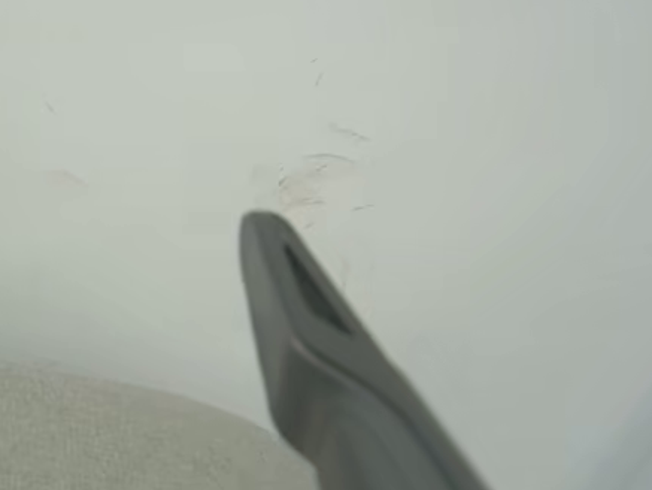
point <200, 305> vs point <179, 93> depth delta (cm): 9.0
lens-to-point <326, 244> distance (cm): 65.3
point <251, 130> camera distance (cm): 58.7
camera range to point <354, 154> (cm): 62.8
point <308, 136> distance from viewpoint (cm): 60.7
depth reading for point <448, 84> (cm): 63.0
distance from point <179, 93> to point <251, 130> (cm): 6.7
